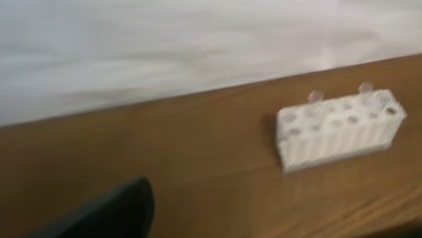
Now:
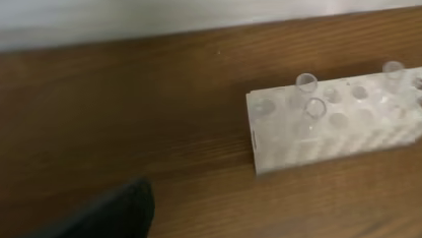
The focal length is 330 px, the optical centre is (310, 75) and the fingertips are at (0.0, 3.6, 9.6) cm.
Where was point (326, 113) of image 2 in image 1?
[329, 118]
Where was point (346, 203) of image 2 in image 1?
[348, 188]
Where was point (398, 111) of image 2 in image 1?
[373, 115]
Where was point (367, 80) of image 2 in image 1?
[352, 98]
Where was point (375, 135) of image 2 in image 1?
[361, 133]
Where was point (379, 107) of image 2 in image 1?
[361, 113]
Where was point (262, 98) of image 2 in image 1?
[287, 112]
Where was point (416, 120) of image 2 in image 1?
[385, 120]
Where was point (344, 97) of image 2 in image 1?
[339, 109]
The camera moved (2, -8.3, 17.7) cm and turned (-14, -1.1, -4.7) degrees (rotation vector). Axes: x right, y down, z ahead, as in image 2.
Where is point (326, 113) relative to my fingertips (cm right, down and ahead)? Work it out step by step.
Same point in image 1: (329, 118)
Lens distortion: small
With the camera's turn undone = (329, 118) rotated by (14, 1.1, 4.7) degrees = (335, 39)
Parallax in y = 39 - 113 = -74 px
Pixels from centre = 39 - 75 = -36 px
Depth = (focal length * move down - pixels from centre * move ahead) / parallax = (330 * (-8.3) - (-36) * 17.7) / (-74) = (-2739 - (-637.2)) / (-74) = -2101.8 / (-74) = 28.4 cm
Right of the camera = (x - centre x) * depth / focal length = (326 - 310) * 28.4 / 330 = 1.4 cm
Down from the camera = (y - centre y) * depth / focal length = (113 - 75) * 28.4 / 330 = 3.3 cm
From the fingertips = (right, down, depth) - fingertips = (1.4, 3.3, 28.4) - (0.0, 3.6, 9.6) = (1.4, -0.3, 18.8) cm
Is that point where the fingertips would close? no
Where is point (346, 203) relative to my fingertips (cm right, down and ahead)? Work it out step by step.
Same point in image 1: (348, 188)
Lens distortion: small
With the camera's turn undone = (348, 188) rotated by (14, 1.1, 4.7) degrees = (347, 106)
Parallax in y = 106 - 203 = -97 px
Pixels from centre = 106 - 75 = 31 px
Depth = (focal length * move down - pixels from centre * move ahead) / parallax = (330 * (-8.3) - 31 * 17.7) / (-97) = (-2739 - 548.7) / (-97) = -3287.7 / (-97) = 33.9 cm
Right of the camera ≈ 3.7 cm
Down from the camera ≈ 13.3 cm
From the fingertips = (right, down, depth) - fingertips = (3.7, 13.3, 33.9) - (0.0, 3.6, 9.6) = (3.7, 9.7, 24.3) cm
Is that point where the fingertips would close? no
